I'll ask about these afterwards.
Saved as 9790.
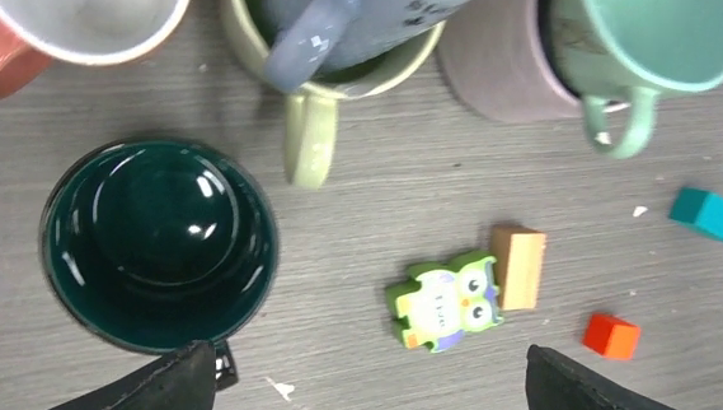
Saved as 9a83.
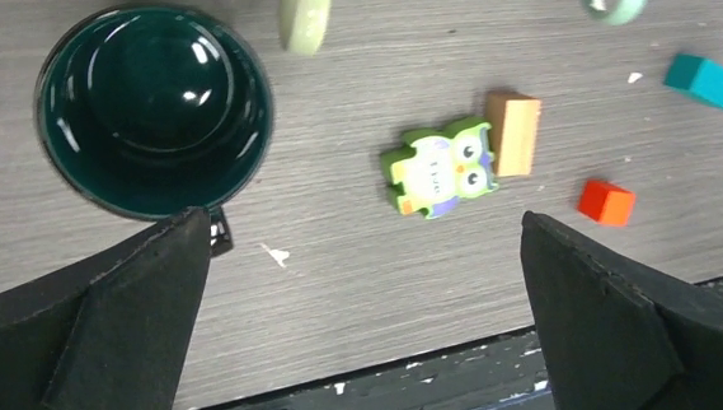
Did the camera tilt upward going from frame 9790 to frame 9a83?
No.

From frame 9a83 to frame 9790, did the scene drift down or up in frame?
Down.

